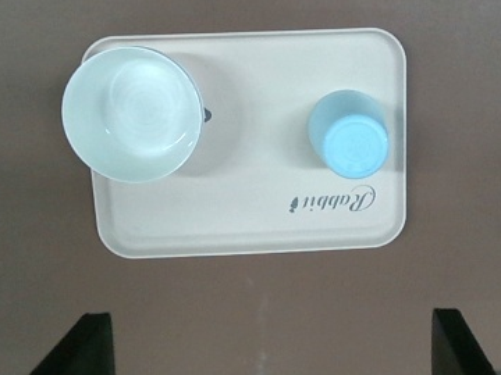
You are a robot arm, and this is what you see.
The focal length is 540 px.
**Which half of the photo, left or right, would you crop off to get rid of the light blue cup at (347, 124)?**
right

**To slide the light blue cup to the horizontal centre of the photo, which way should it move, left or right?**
left

